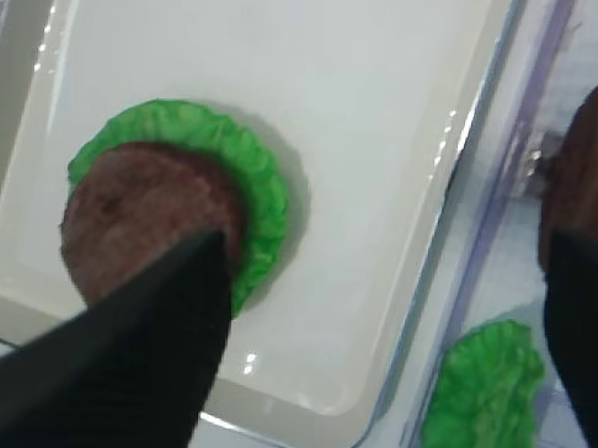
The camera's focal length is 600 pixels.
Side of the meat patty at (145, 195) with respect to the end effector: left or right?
left

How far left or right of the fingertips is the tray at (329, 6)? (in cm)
left: 3.0 cm

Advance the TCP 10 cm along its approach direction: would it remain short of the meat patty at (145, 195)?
yep

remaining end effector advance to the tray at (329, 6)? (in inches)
8.6 in

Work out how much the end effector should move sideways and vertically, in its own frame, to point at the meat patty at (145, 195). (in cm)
left: 11.6 cm; down: 6.2 cm

